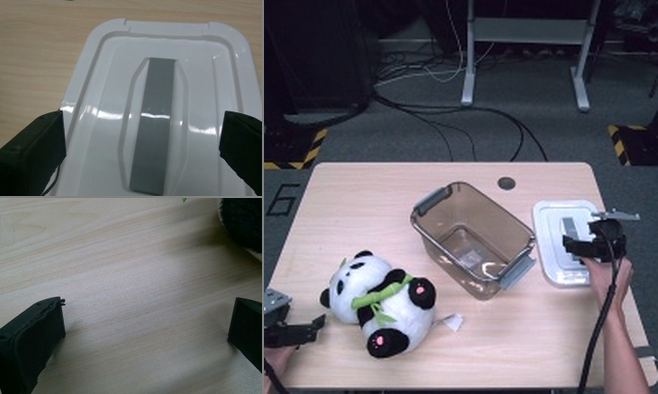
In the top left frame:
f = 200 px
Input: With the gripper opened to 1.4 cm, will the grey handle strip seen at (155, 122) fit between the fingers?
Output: no
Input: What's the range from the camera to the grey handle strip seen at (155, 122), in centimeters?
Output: 16.3 cm.
